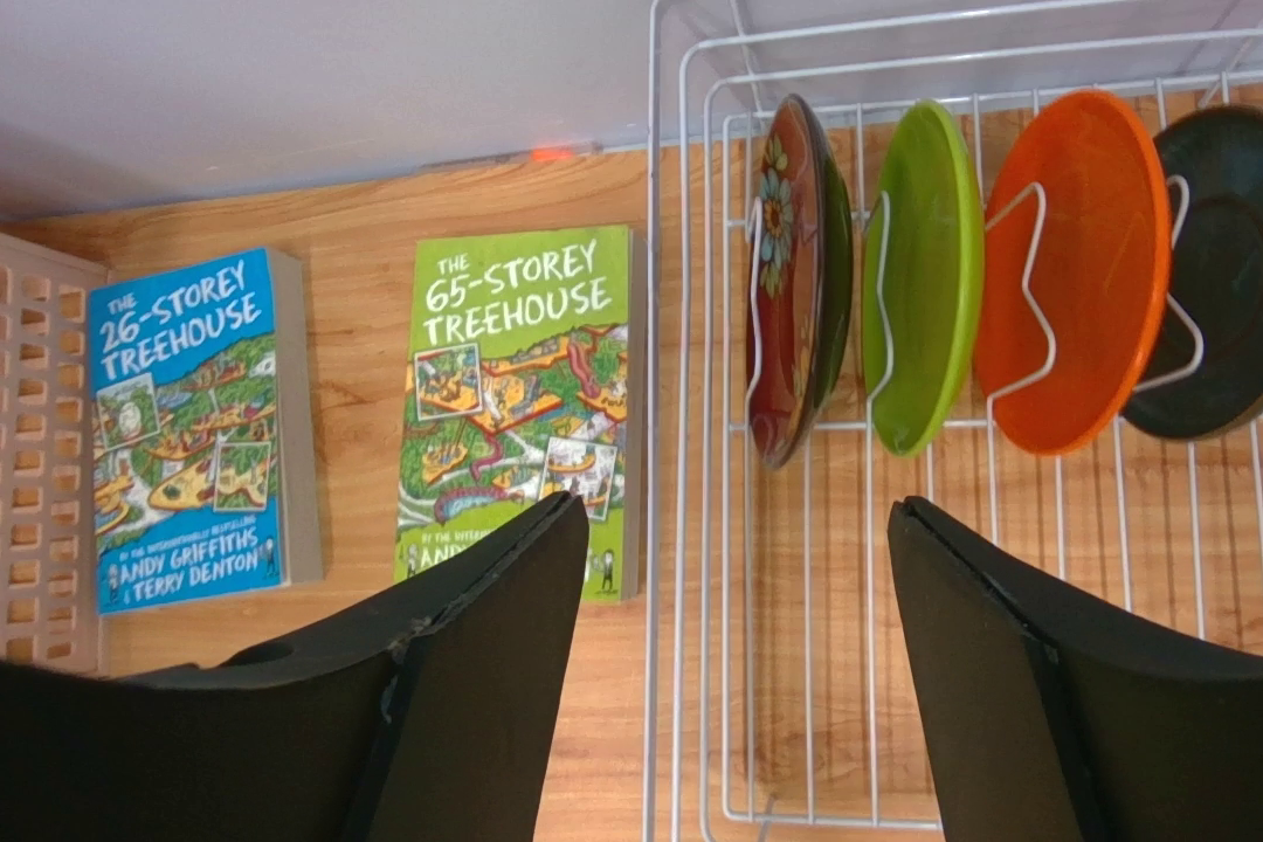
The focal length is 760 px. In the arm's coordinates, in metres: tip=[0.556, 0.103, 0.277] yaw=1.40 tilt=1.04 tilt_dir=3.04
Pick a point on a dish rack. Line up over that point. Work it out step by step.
Dish rack: at (767, 553)
Going straight down, the gripper lands at: (802, 525)
Offset right in the picture ≈ -0.019 m
Offset up in the picture ≈ -0.014 m
Picture right, in the arm's axes = (cos(yaw), sin(yaw)) = (cos(1.40), sin(1.40)) = (0.170, 0.985)
Picture up, in the arm's axes = (-sin(yaw), cos(yaw)) = (-0.985, 0.170)
Move = offset right × picture right + offset up × picture up = -0.019 × (0.170, 0.985) + (-0.014) × (-0.985, 0.170) = (0.011, -0.021) m
New position = tip + move = (0.556, 0.103) + (0.011, -0.021) = (0.567, 0.082) m
Distance to move = √(0.011² + (-0.021)²) = 0.024 m
Lined up before moving (within 0.02 m)? 0.024 ≥ 0.02, so no
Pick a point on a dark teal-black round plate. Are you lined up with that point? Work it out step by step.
Dark teal-black round plate: at (1261, 247)
Going straight down, the gripper lands at: (802, 525)
Offset right in the picture ≈ 0.187 m
Offset up in the picture ≈ 0.103 m
Picture right, in the arm's axes = (cos(yaw), sin(yaw)) = (cos(1.40), sin(1.40)) = (0.170, 0.985)
Picture up, in the arm's axes = (-sin(yaw), cos(yaw)) = (-0.985, 0.170)
Move = offset right × picture right + offset up × picture up = 0.187 × (0.170, 0.985) + 0.103 × (-0.985, 0.170) = (-0.070, 0.202) m
New position = tip + move = (0.556, 0.103) + (-0.070, 0.202) = (0.486, 0.305) m
Distance to move = √((-0.070)² + 0.202²) = 0.214 m
Lined up (within 0.02 m)? 0.214 ≥ 0.02, so no
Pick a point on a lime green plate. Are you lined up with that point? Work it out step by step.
Lime green plate: at (933, 261)
Going straight down, the gripper lands at: (802, 525)
Offset right in the picture ≈ 0.058 m
Offset up in the picture ≈ 0.096 m
Picture right, in the arm's axes = (cos(yaw), sin(yaw)) = (cos(1.40), sin(1.40)) = (0.170, 0.985)
Picture up, in the arm's axes = (-sin(yaw), cos(yaw)) = (-0.985, 0.170)
Move = offset right × picture right + offset up × picture up = 0.058 × (0.170, 0.985) + 0.096 × (-0.985, 0.170) = (-0.085, 0.073) m
New position = tip + move = (0.556, 0.103) + (-0.085, 0.073) = (0.471, 0.176) m
Distance to move = √((-0.085)² + 0.073²) = 0.112 m
Lined up (within 0.02 m)? 0.112 ≥ 0.02, so no
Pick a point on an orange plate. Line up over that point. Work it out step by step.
Orange plate: at (1084, 147)
Going straight down, the gripper lands at: (802, 525)
Offset right in the picture ≈ 0.124 m
Offset up in the picture ≈ 0.149 m
Picture right, in the arm's axes = (cos(yaw), sin(yaw)) = (cos(1.40), sin(1.40)) = (0.170, 0.985)
Picture up, in the arm's axes = (-sin(yaw), cos(yaw)) = (-0.985, 0.170)
Move = offset right × picture right + offset up × picture up = 0.124 × (0.170, 0.985) + 0.149 × (-0.985, 0.170) = (-0.126, 0.147) m
New position = tip + move = (0.556, 0.103) + (-0.126, 0.147) = (0.430, 0.250) m
Distance to move = √((-0.126)² + 0.147²) = 0.194 m
Lined up before moving (within 0.02 m)? 0.194 ≥ 0.02, so no
